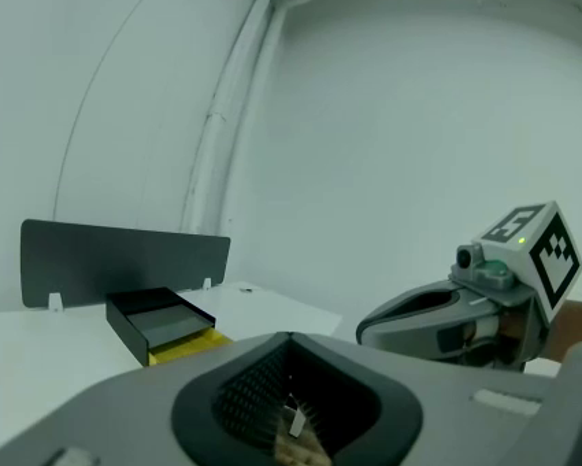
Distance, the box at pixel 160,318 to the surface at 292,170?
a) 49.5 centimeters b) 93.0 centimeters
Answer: b)
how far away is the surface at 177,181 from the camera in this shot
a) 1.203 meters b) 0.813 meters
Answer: b)
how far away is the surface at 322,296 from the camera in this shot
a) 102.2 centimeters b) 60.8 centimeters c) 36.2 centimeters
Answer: a)
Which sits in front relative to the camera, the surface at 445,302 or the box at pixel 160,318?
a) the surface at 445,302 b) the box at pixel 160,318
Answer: a)
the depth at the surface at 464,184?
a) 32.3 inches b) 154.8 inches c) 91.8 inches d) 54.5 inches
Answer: a)
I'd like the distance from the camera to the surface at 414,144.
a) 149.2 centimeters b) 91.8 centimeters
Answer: b)
